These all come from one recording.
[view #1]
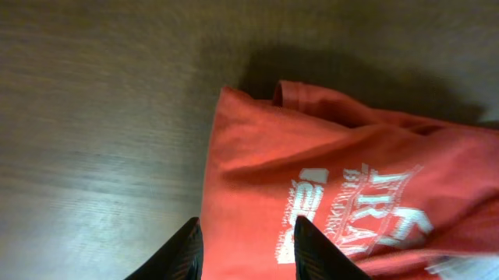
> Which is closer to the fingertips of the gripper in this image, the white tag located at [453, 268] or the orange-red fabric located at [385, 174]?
the orange-red fabric
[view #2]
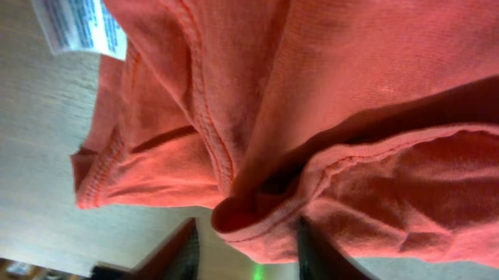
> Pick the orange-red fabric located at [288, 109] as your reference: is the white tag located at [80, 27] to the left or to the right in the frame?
left
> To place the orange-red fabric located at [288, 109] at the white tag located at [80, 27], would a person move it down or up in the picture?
up
